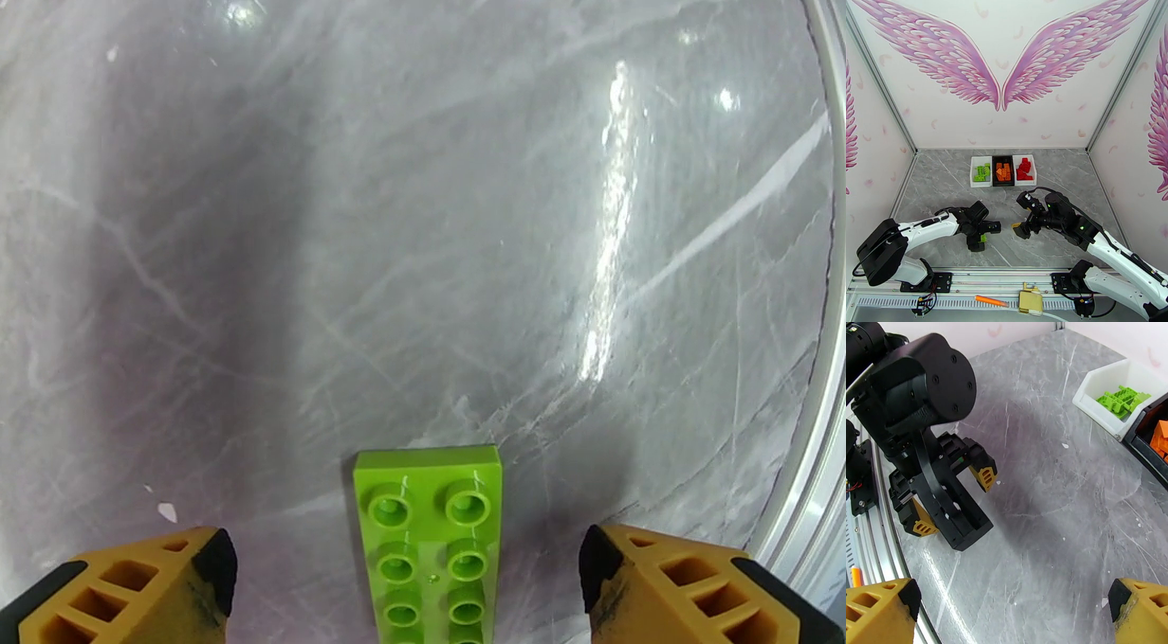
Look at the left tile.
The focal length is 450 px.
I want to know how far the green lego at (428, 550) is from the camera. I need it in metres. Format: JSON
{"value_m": 0.091}
